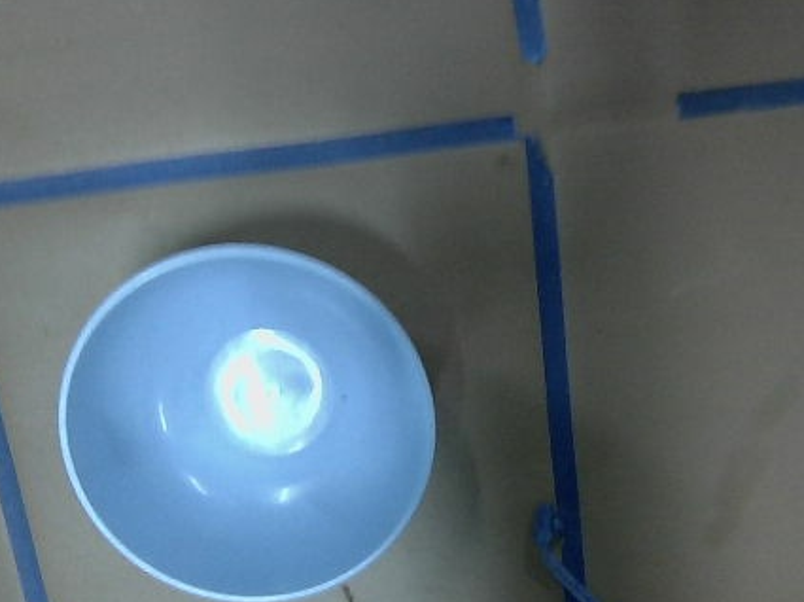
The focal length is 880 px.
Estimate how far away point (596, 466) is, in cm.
38.4
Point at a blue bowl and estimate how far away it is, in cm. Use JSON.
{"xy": [248, 415], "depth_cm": 37.3}
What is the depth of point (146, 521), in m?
0.350
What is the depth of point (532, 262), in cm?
35.9
